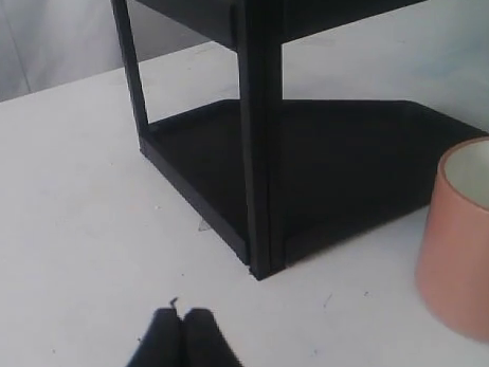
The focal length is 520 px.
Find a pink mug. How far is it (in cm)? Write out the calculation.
Location: (467, 259)
Edge pixels: (465, 143), (465, 334)
Span in the image = 334 - 143 = 191 px
Actual span ≈ 10.6 cm
Distance = focal length × actual span / span in the image = 520 × 10.6 / 191 = 28.9 cm
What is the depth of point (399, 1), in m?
0.286
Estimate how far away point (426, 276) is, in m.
0.300
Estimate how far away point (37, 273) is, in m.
0.384
